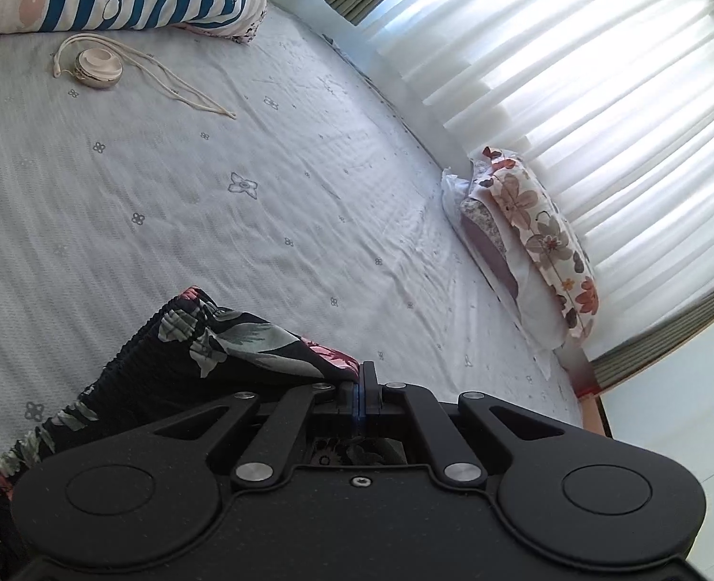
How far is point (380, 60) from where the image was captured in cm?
129.1

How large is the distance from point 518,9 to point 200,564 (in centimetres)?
166.6

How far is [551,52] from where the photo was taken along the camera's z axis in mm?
1047

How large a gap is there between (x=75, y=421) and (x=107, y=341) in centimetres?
7.5

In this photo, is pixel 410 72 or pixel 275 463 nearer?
pixel 275 463

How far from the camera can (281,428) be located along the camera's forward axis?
7.7 centimetres

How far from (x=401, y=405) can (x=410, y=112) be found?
4.925 ft

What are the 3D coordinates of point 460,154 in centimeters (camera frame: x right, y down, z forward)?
(43.6, -57.1, 137.7)

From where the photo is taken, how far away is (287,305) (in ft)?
1.107

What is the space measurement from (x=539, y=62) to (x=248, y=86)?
1.242 metres

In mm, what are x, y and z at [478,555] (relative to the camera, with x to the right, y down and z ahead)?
(18, 39, 39)

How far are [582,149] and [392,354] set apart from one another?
1369 millimetres

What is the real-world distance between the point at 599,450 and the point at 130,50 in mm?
539

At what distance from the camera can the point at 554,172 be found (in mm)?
1300

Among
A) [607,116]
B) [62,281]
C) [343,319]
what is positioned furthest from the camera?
[607,116]

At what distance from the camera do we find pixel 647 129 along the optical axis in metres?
1.035

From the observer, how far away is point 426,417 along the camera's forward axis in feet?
0.275

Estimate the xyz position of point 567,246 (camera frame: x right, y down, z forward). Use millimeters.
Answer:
(688, -140, 1010)

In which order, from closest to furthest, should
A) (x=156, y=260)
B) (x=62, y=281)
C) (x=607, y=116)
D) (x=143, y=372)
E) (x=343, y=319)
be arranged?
(x=143, y=372)
(x=62, y=281)
(x=156, y=260)
(x=343, y=319)
(x=607, y=116)

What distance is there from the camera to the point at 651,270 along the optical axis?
1313mm

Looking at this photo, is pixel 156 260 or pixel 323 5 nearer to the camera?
pixel 156 260

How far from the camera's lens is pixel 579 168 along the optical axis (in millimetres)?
1237

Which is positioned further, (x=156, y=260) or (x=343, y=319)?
(x=343, y=319)
